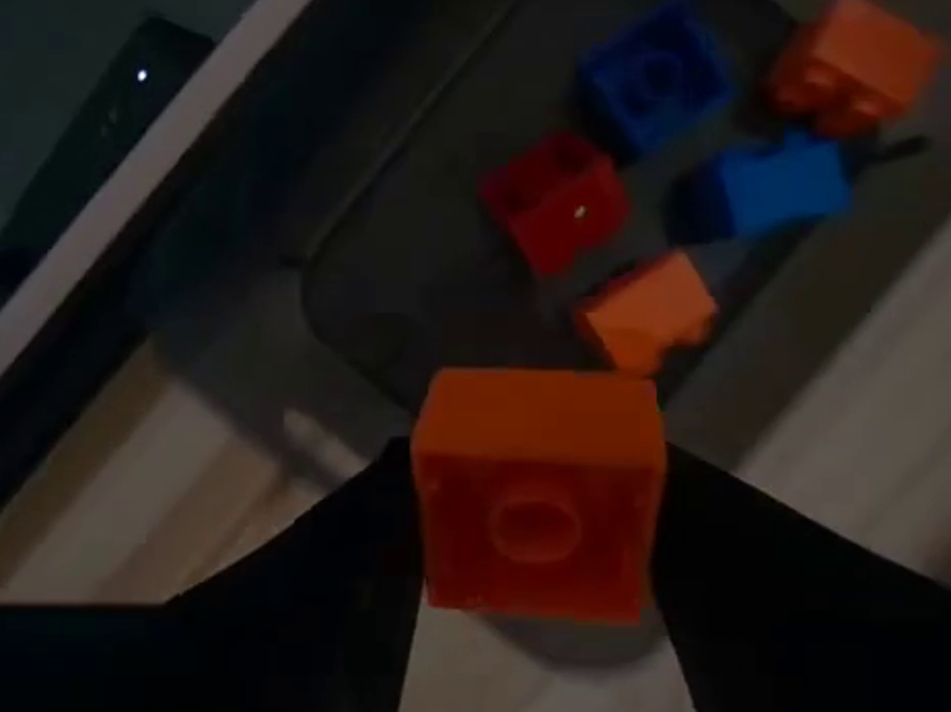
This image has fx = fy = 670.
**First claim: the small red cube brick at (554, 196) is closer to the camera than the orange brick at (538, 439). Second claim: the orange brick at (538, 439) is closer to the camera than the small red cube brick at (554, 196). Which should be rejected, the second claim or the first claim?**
The first claim.

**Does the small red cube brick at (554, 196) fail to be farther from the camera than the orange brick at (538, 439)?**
No.

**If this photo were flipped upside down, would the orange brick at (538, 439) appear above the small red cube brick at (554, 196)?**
Yes.

